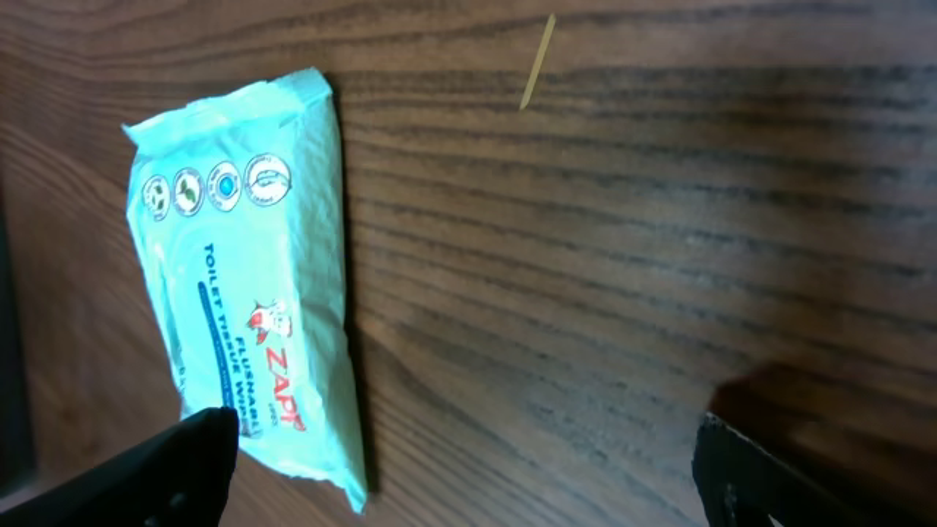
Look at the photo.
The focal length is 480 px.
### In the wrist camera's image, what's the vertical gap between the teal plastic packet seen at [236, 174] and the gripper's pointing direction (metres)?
0.037 up

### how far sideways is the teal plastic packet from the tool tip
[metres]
0.065 to the left

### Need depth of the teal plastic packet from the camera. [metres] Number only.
0.135

